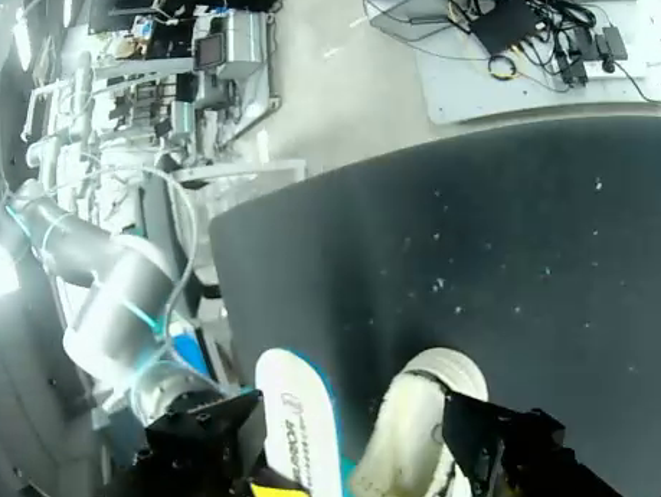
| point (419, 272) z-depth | 24 cm |
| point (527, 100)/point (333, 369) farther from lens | point (527, 100) |
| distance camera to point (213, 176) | 126 cm |
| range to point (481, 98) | 72 cm |
